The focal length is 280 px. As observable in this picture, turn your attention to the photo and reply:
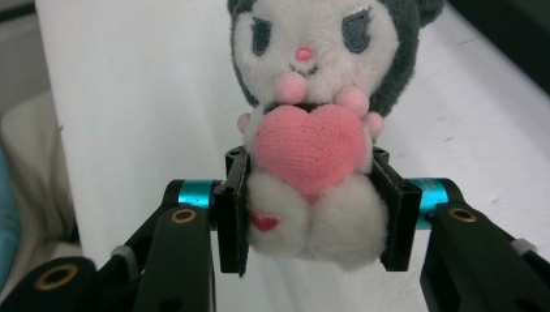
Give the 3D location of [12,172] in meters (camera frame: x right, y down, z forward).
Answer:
(-0.316, 0.020, 0.338)

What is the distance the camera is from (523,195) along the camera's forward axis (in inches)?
6.29

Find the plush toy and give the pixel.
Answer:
[312, 162]

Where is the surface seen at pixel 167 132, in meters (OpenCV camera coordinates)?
(-0.072, -0.016, 0.189)

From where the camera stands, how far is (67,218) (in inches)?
14.78

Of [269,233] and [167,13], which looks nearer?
[269,233]

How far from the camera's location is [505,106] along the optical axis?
182 mm

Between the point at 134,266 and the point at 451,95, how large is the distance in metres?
0.204

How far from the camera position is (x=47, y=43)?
0.229 metres

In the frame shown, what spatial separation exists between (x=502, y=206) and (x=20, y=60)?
158.9 cm

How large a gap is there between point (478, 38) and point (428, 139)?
9.6 centimetres

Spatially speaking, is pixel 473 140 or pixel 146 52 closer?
pixel 473 140

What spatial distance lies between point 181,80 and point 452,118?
0.186 metres

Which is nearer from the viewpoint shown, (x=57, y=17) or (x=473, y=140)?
(x=473, y=140)

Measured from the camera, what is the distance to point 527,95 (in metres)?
0.184

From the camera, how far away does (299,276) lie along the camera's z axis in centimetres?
15.0

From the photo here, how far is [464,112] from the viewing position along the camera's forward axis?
18.2 cm

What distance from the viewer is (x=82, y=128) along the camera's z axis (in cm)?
19.5
